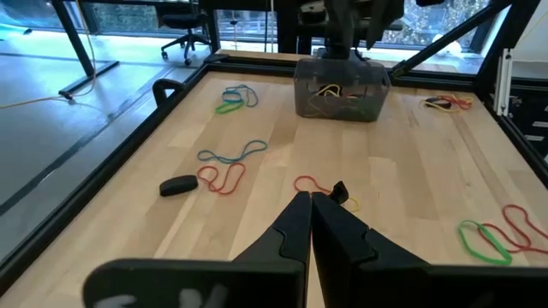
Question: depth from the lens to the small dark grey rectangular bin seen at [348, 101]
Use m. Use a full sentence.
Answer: Judging by eye, the small dark grey rectangular bin seen at [348, 101] is 0.564 m from the camera.

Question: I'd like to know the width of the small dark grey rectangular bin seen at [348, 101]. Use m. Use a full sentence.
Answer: The physical width of the small dark grey rectangular bin seen at [348, 101] comes out to 0.184 m.

